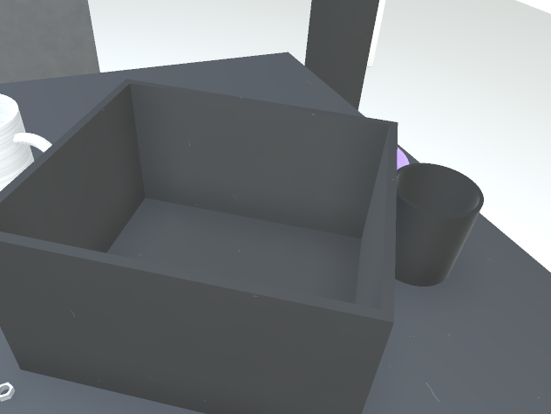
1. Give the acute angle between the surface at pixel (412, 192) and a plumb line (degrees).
2
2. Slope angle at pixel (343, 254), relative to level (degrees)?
0
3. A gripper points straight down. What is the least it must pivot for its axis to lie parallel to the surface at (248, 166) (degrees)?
0
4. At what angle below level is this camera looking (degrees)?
39
